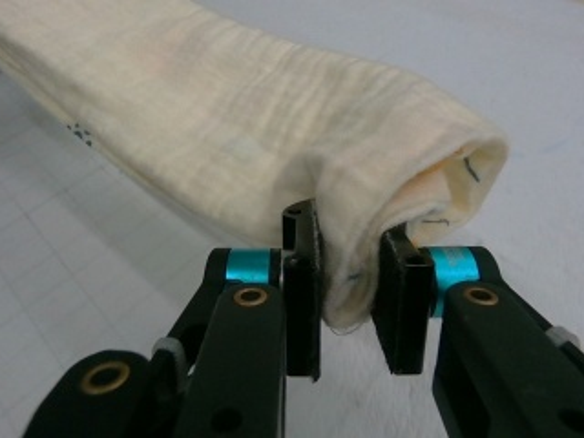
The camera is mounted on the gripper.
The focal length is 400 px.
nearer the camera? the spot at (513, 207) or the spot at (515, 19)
The spot at (513, 207).

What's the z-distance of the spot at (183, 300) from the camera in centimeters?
17.9 centimetres.

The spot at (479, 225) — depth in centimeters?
19.0 centimetres.

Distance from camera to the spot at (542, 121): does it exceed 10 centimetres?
Yes.

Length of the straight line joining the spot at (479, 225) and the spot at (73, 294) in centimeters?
19.5 centimetres.

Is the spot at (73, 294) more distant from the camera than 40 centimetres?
No.

